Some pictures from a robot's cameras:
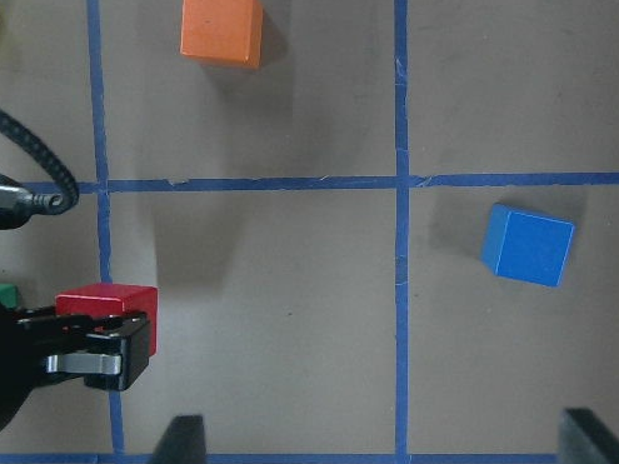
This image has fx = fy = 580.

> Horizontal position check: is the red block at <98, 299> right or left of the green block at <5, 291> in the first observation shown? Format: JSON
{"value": "right"}
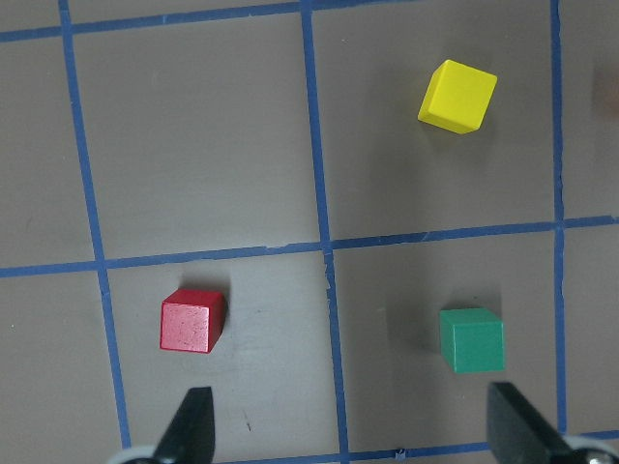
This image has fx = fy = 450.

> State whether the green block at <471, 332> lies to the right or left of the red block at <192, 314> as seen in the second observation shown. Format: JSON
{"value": "right"}
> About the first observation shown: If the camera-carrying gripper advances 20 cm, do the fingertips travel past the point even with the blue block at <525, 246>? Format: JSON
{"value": false}
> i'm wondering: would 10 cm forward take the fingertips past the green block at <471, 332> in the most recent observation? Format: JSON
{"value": false}
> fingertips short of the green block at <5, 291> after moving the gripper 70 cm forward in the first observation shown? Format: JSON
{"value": false}
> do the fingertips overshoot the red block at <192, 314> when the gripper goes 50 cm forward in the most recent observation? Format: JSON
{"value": true}
